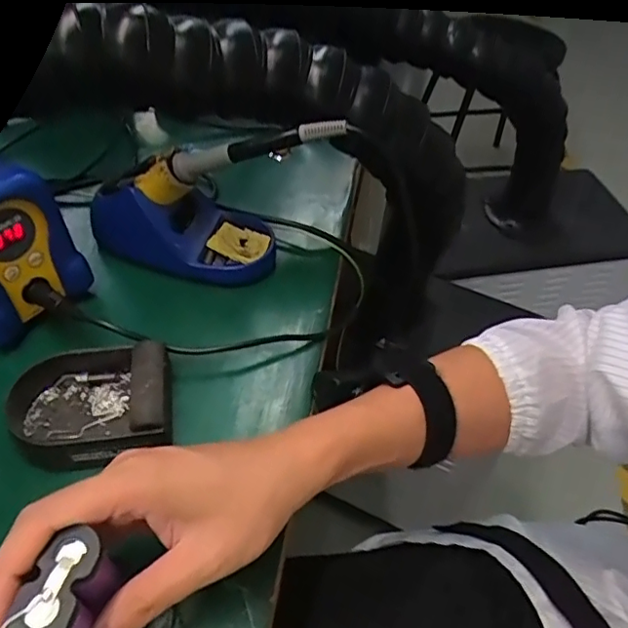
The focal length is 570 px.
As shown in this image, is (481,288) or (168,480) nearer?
(168,480)

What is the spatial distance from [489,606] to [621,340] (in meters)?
0.226

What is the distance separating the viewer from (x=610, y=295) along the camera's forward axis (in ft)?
3.705

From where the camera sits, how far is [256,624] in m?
0.309

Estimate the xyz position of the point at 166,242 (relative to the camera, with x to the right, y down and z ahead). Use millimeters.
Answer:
(-122, -59, 469)

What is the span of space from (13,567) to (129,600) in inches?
2.14

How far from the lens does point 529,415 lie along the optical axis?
14.02 inches

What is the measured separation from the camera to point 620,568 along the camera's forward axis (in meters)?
0.425

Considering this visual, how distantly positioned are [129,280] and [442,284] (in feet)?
1.901

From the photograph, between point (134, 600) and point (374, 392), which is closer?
point (134, 600)

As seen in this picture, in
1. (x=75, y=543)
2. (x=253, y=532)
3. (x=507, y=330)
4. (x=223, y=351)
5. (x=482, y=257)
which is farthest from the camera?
(x=482, y=257)

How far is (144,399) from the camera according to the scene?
363 mm

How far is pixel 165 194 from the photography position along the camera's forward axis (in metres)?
0.455

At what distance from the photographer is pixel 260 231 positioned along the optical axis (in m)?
0.519

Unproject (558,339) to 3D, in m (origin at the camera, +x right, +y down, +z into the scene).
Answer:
(0.156, 0.017, 0.363)

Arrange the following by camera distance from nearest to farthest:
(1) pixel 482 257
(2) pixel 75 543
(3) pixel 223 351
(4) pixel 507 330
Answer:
(2) pixel 75 543
(4) pixel 507 330
(3) pixel 223 351
(1) pixel 482 257

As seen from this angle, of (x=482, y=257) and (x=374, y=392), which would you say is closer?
(x=374, y=392)

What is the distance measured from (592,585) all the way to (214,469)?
0.326 m

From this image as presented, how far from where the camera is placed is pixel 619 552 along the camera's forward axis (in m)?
0.436

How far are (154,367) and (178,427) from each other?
51 millimetres

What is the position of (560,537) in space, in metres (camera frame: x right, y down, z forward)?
(0.215, 0.196, 0.496)

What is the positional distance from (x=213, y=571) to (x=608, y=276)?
1.051 m

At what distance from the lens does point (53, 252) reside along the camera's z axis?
43.0 cm
